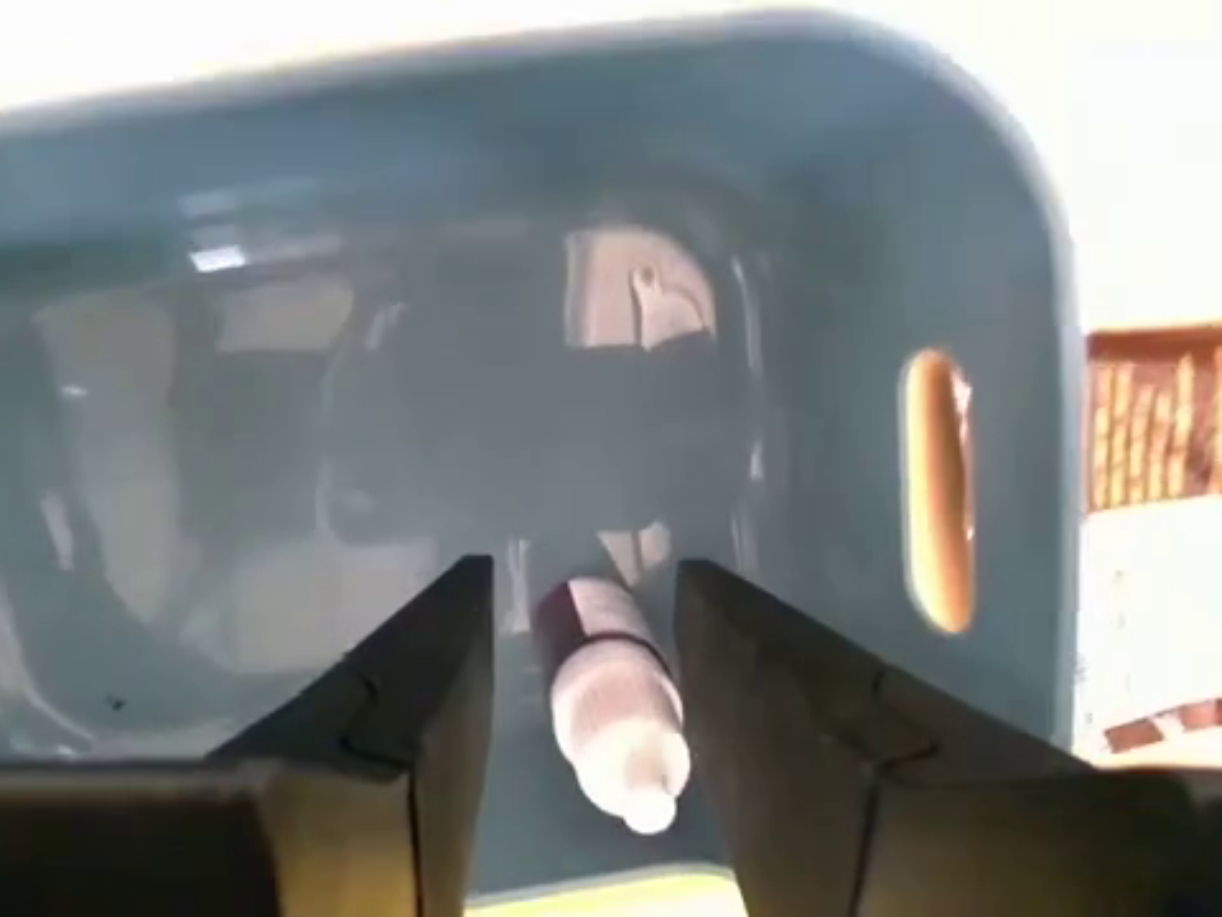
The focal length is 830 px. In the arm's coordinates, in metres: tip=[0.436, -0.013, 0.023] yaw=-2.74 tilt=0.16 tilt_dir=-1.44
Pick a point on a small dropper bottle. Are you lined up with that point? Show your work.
Small dropper bottle: pixel (612, 689)
Spot straight below the gripper: (570, 529)
Offset right in the picture ≈ 0.003 m
Offset up in the picture ≈ -0.012 m
Picture right, in the arm's axes = (cos(yaw), sin(yaw)) = (cos(-2.74), sin(-2.74)) = (-0.920, -0.391)
Picture up, in the arm's axes = (-sin(yaw), cos(yaw)) = (0.391, -0.920)
Move = offset right * picture right + offset up * picture up = 0.003 * (-0.920, -0.391) + (-0.012) * (0.391, -0.920) = (-0.007, 0.010) m
Target = tip + move = (0.436, -0.013) + (-0.007, 0.010) = (0.429, -0.003) m
Length of the move = sqrt((-0.007)^2 + 0.010^2) = 0.012 m
Lined up (within 0.02 m)? 0.012 < 0.02, so yes
